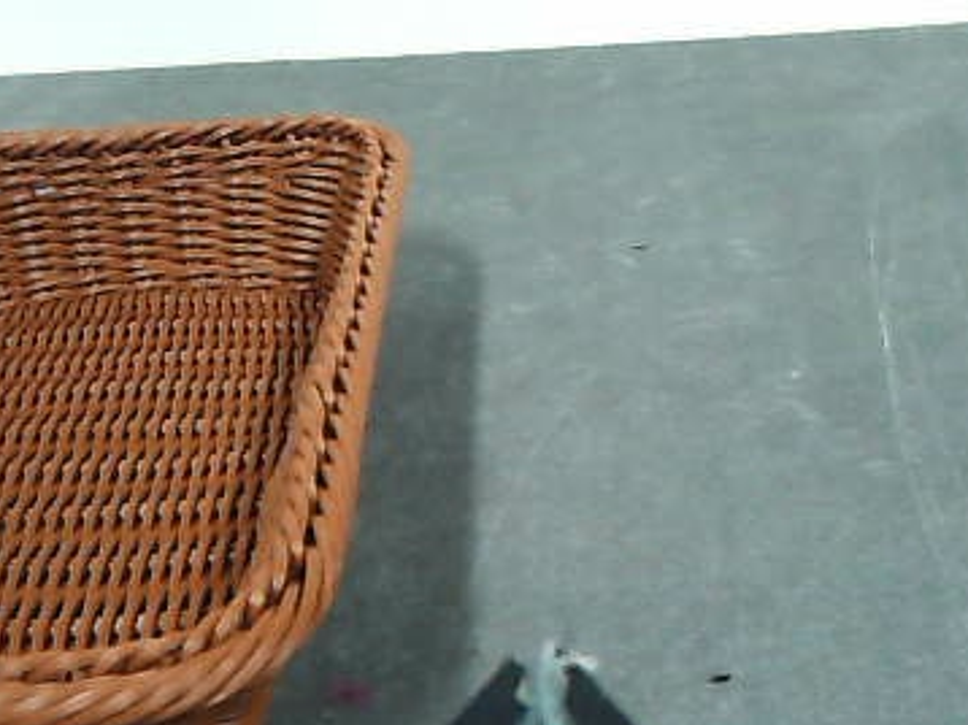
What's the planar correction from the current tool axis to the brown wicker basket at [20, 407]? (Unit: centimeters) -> 17 left / 5 down
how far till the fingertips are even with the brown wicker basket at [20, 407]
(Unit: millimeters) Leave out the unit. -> 246
